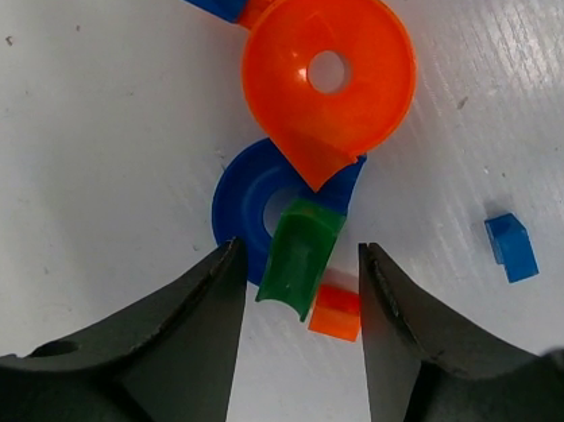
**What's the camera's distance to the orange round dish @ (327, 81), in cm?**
Close to 15.5 cm.

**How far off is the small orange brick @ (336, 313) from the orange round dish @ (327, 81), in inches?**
~2.9 in

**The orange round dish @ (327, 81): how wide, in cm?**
It's about 4.6 cm across.

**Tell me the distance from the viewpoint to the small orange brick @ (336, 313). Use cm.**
Around 16.9 cm.

